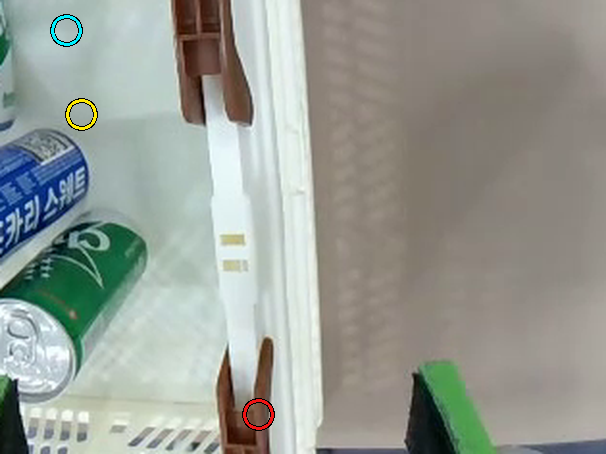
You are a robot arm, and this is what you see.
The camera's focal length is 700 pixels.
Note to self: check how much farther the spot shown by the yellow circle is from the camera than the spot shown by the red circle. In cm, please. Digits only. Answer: 18.0
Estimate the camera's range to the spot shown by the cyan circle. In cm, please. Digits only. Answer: 36.3
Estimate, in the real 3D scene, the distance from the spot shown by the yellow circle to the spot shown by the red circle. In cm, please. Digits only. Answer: 24.3
